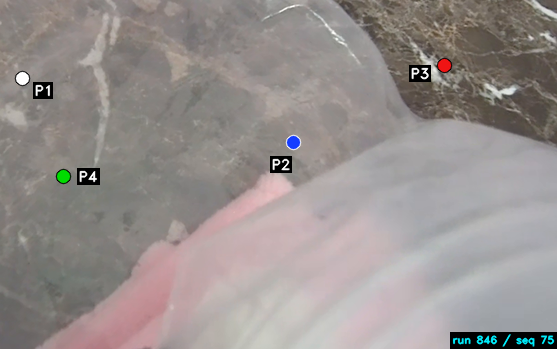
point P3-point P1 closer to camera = point P1
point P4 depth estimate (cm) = 18
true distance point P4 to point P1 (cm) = 4
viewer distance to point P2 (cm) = 23
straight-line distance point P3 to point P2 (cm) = 12
